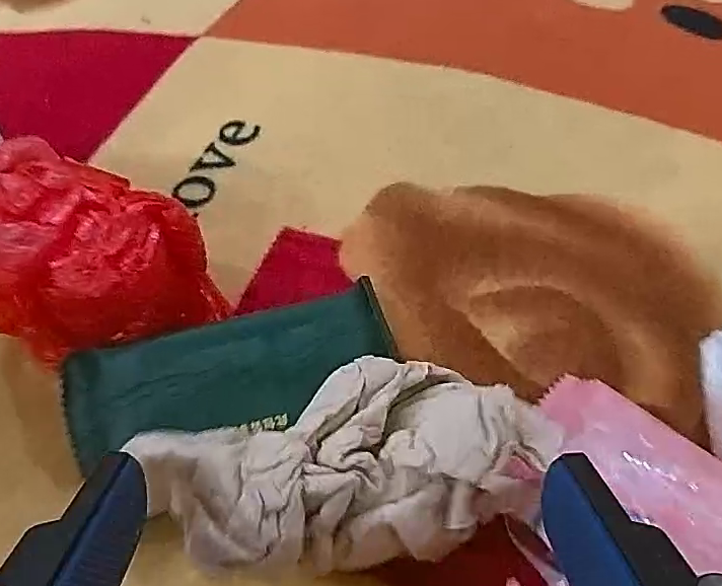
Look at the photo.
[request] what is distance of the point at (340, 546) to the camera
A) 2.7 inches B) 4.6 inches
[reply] B) 4.6 inches
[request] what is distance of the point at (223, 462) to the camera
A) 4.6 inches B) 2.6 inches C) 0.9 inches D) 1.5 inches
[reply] A) 4.6 inches
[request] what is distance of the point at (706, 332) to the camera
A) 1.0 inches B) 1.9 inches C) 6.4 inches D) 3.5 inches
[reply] C) 6.4 inches
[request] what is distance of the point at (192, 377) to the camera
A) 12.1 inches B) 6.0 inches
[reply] B) 6.0 inches
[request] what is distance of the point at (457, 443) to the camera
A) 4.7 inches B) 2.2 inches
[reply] A) 4.7 inches
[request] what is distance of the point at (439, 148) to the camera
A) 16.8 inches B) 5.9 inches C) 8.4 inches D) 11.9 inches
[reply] C) 8.4 inches
